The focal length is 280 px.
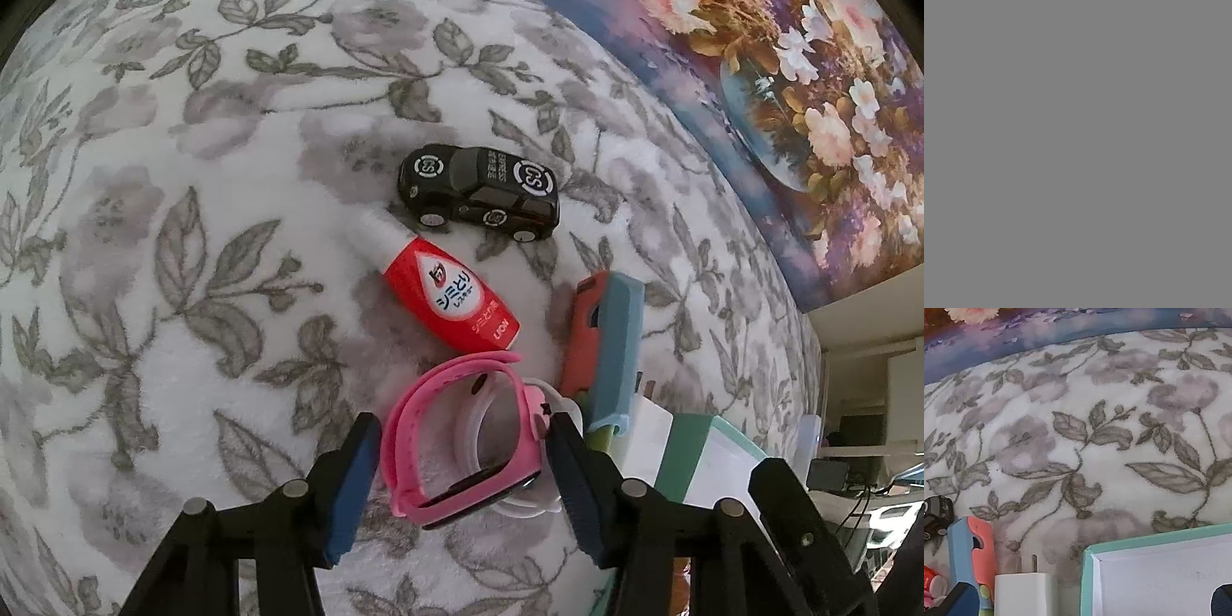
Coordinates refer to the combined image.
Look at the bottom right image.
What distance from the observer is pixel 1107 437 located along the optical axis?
0.776ft

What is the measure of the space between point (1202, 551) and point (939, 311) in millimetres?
408

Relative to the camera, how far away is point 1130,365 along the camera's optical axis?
0.284 metres

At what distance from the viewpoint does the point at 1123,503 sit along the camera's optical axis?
0.201m

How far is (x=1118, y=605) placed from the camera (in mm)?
161

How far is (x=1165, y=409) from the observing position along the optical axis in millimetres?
239

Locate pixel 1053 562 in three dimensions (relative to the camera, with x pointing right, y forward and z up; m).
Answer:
(-0.018, 0.190, -0.071)

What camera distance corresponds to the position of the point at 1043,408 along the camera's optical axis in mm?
278

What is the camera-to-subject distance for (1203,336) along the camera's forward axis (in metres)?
0.288

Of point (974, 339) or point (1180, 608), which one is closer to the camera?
point (1180, 608)

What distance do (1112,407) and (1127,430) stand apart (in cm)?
3.3

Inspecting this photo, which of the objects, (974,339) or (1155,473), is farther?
(974,339)

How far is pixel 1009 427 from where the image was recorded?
0.278 metres

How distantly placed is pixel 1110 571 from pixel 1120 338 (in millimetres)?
268

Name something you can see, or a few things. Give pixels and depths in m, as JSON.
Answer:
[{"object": "blanket", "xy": [1179, 419], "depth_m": 0.229}, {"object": "white charger plug", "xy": [1027, 605], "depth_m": 0.154}, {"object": "blue-and-coral case", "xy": [968, 548], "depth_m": 0.182}]

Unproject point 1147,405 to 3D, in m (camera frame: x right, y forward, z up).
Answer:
(0.062, 0.247, 0.053)

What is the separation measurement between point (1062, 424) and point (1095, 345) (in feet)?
0.420

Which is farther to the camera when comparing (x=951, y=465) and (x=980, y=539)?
(x=951, y=465)
